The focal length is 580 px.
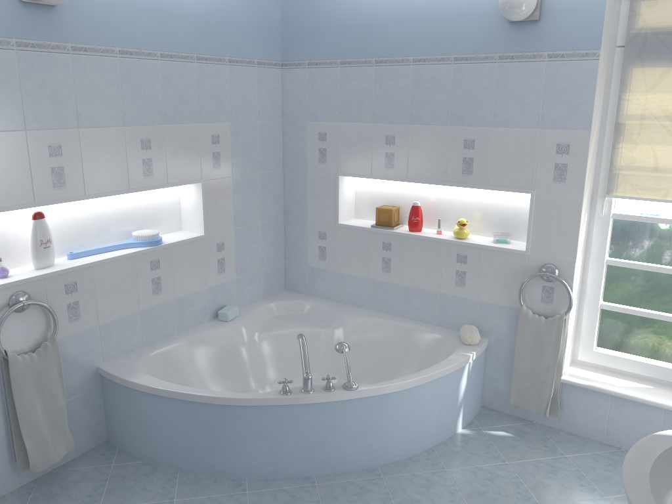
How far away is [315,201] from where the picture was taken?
13.0 ft

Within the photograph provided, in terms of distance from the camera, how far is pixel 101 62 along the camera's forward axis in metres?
2.81

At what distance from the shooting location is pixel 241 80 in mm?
3599

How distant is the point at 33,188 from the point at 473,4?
2378 mm

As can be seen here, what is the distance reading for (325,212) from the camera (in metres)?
3.93

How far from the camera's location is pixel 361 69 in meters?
3.55

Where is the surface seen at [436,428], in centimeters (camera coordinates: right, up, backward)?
(54, -95, -313)

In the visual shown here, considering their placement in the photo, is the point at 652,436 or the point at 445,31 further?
the point at 445,31

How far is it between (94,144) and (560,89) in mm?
2329

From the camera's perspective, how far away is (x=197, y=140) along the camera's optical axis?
11.1ft

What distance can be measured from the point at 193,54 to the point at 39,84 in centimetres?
93

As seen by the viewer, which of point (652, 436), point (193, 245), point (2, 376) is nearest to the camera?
point (652, 436)

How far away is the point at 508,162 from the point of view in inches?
124

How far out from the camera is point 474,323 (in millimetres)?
3470

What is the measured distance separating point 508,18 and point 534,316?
5.12ft

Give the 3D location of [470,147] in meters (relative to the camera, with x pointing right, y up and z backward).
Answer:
(0.76, 0.58, -3.26)

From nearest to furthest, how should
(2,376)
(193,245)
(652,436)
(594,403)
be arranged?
1. (652,436)
2. (2,376)
3. (594,403)
4. (193,245)

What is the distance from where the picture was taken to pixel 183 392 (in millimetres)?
2786

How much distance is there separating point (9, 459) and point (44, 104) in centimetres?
165

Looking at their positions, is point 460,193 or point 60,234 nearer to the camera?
point 60,234

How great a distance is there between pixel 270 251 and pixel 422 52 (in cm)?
167

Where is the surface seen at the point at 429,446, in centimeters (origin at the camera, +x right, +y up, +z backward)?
(50, -104, -312)

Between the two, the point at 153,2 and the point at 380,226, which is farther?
the point at 380,226
